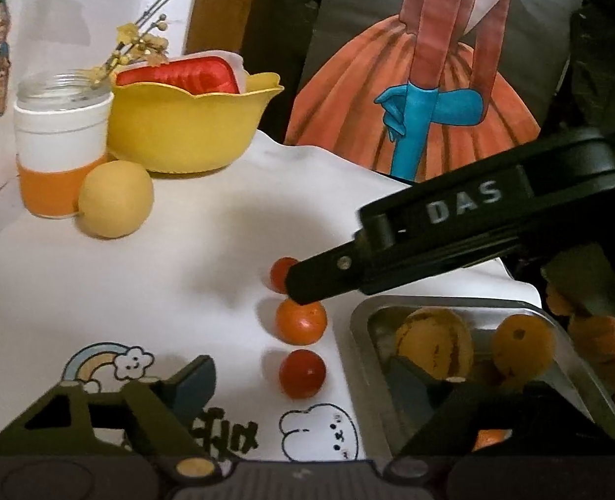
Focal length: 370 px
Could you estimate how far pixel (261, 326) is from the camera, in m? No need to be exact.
0.22 m
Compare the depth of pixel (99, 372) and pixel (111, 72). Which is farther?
pixel (111, 72)
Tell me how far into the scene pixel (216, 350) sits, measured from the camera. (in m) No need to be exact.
0.19 m
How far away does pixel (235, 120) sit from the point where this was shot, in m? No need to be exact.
0.32 m
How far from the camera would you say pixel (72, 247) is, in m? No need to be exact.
0.23 m
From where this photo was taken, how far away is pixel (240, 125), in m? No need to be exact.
0.33 m
